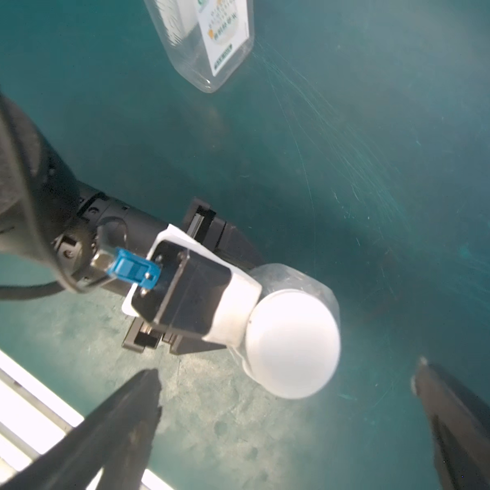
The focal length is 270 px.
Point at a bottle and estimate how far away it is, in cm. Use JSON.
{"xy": [204, 29], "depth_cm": 24.6}
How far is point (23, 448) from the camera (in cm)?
24.2
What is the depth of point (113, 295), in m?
0.271
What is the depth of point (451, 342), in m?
0.294
